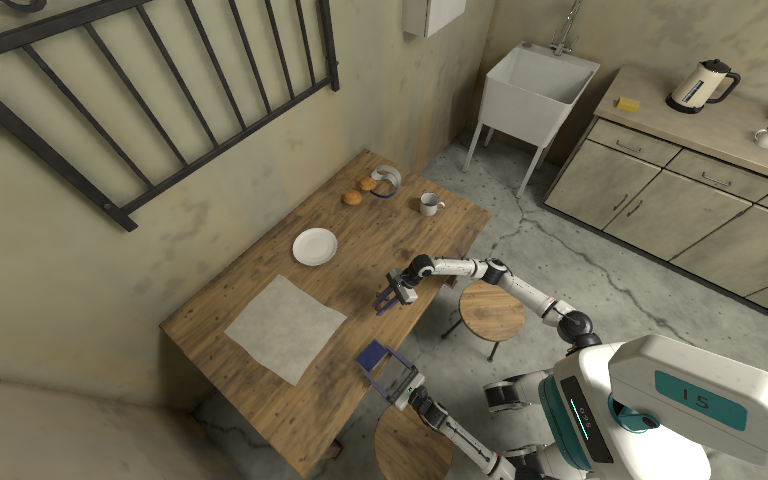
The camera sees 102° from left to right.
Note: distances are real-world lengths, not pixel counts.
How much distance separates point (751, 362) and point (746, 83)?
1616 millimetres

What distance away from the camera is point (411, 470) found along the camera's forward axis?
119.7 cm

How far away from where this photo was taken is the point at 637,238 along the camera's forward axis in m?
2.15

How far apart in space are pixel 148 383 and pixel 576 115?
312.9 centimetres

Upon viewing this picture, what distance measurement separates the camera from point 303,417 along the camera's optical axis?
1.04m

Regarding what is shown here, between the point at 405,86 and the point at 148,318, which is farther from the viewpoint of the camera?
the point at 405,86

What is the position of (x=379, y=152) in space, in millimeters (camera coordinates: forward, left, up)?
(1959, 28, 549)

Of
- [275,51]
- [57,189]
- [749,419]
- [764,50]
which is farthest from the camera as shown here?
[764,50]

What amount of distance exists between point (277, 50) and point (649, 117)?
1921mm

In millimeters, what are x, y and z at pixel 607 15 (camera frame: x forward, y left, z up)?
(1914, -1370, 1377)

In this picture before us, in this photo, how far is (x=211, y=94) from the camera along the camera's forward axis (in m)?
0.94

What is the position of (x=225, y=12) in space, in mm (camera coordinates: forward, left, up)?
(861, 437, 628)

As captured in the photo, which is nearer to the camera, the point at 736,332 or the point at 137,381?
the point at 137,381

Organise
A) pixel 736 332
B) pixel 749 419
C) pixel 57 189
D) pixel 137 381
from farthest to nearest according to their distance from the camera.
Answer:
pixel 736 332 → pixel 137 381 → pixel 57 189 → pixel 749 419

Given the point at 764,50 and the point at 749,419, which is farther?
the point at 764,50

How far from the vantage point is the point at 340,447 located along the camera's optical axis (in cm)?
160.0

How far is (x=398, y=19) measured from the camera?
4.808ft

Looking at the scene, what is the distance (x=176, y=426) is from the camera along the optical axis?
1452mm

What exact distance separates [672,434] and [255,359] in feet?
4.07

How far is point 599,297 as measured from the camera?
6.831ft

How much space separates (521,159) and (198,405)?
3013 millimetres

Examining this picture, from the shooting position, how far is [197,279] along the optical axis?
1.27 m

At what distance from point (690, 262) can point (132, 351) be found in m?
3.09
